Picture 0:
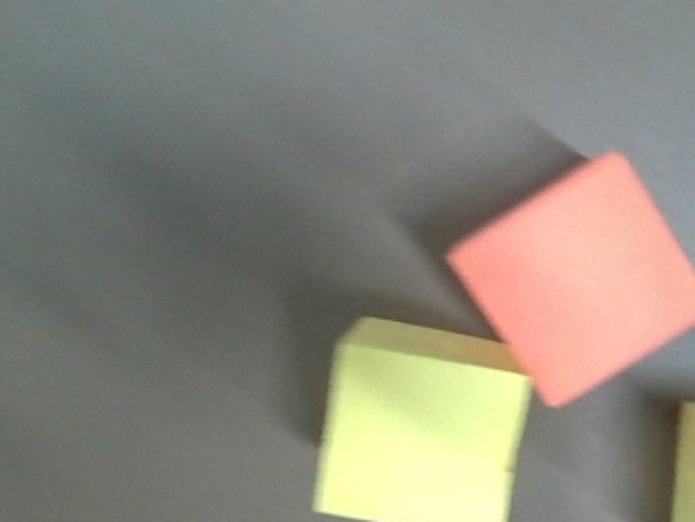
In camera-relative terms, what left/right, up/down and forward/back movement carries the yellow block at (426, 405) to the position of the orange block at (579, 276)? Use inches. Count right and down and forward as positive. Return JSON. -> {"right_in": 1.9, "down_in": -1.6, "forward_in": -0.5}
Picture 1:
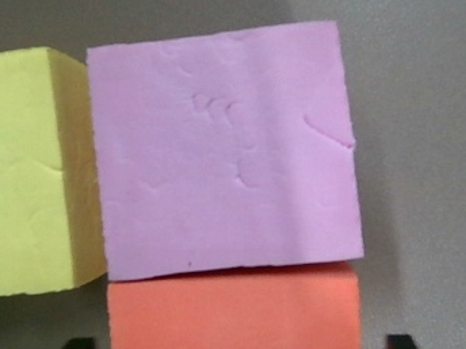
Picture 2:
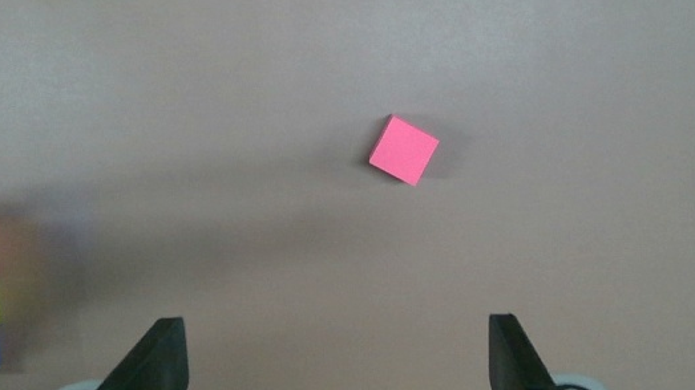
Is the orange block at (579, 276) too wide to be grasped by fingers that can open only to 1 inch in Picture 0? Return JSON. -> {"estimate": true}
